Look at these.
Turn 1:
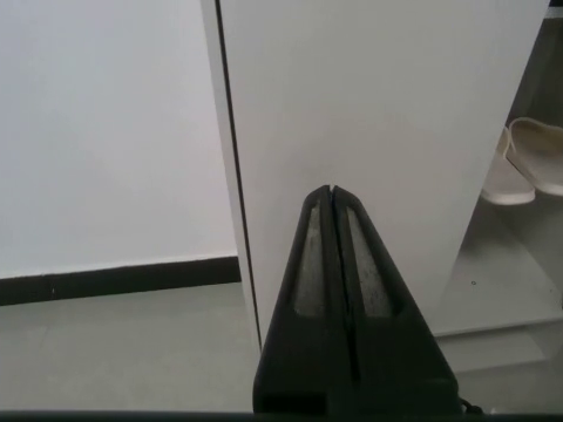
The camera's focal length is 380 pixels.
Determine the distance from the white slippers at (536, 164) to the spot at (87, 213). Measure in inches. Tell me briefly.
Around 24.5 in, point to point.
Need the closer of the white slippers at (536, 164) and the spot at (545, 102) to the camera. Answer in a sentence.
The white slippers at (536, 164) are closer to the camera.
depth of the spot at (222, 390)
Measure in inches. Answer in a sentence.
It's about 22.5 in away.
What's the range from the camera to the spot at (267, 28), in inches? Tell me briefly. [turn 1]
Roughly 8.7 in from the viewpoint.
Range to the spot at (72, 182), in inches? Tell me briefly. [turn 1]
Around 22.4 in.
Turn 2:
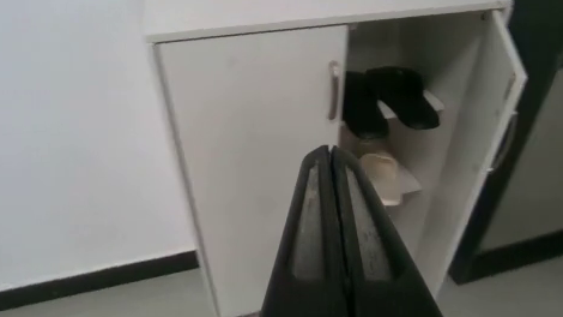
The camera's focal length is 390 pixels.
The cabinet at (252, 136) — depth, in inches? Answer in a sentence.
It's about 20.0 in away.
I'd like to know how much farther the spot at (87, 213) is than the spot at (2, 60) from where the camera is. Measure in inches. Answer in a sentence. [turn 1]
That's about 5.7 in.
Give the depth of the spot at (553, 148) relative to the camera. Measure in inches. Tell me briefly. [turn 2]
Roughly 27.5 in from the viewpoint.
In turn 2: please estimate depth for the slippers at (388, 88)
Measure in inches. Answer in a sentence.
The camera is 26.8 in from the slippers at (388, 88).
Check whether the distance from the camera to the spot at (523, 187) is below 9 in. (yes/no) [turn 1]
No.
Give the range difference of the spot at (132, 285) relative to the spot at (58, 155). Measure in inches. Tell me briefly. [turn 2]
Something like 9.0 in.
